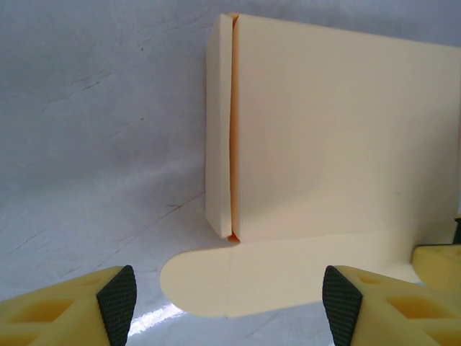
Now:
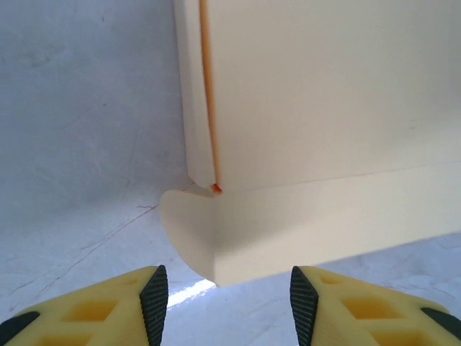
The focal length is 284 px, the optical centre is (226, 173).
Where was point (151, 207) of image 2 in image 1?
[178, 205]
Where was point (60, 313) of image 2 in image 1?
on the gripper
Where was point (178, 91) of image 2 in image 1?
[201, 107]
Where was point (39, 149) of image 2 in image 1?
[88, 156]
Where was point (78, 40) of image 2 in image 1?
[122, 67]
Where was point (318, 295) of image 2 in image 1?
on the gripper
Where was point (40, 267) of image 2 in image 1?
[85, 255]
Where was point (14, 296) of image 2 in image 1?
[64, 279]
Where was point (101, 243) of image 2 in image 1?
[135, 235]
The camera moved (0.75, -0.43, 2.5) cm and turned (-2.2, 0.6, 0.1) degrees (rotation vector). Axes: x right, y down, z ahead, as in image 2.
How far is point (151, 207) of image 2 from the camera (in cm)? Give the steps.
Same point in image 1: (178, 205)
Lens distortion: small
Without the rotation = (178, 205) rotated by (2.2, -0.6, -0.1) degrees = (175, 194)
Disparity in x = 175 − 151 = 24 px
Pixels from centre = 175 − 226 = -51 px
Depth = (focal length × move right − pixels from centre × move ahead) ÷ disparity = (284 × 0.75 − (-51) × 2.5) ÷ 24 = (213 − (-127.5)) ÷ 24 = 340.5 ÷ 24 = 14.2 cm
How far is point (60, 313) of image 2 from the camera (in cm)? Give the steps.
Same point in image 1: it moves with the camera, so can't triangulate
Estimated depth ≈ 6.2 cm
